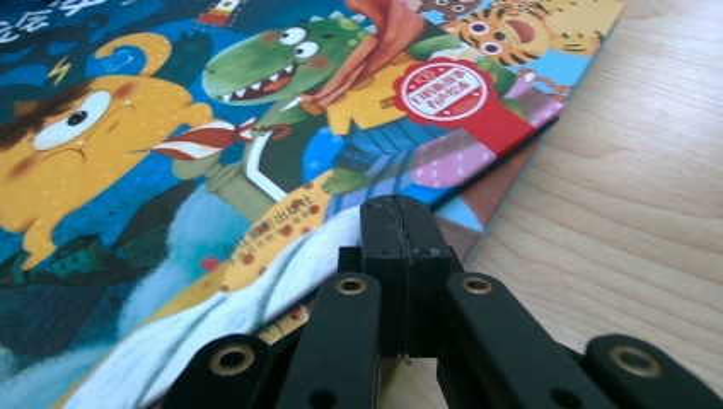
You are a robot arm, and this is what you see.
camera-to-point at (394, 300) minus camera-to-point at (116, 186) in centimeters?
-4.3cm

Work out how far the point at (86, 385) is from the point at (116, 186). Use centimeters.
6.1cm

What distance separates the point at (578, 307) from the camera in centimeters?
11.9cm

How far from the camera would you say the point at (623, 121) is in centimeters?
15.5cm

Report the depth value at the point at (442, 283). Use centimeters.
7.3cm

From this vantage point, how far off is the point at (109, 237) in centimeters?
10.2cm

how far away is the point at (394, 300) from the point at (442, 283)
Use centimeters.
1.0cm

